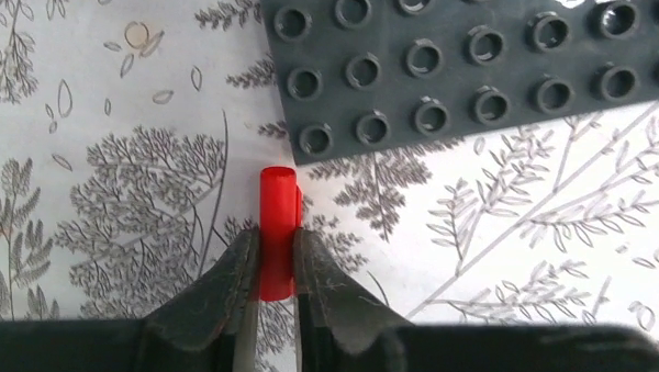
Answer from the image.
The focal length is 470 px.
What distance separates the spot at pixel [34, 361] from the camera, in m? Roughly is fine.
About 0.03 metres
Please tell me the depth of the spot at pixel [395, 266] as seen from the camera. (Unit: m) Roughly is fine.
About 0.16 metres
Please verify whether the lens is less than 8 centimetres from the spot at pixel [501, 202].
No
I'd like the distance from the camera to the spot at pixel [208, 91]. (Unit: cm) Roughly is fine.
About 14 centimetres
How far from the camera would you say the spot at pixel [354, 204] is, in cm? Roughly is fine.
About 15 centimetres
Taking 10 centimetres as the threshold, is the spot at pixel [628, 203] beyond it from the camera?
Yes
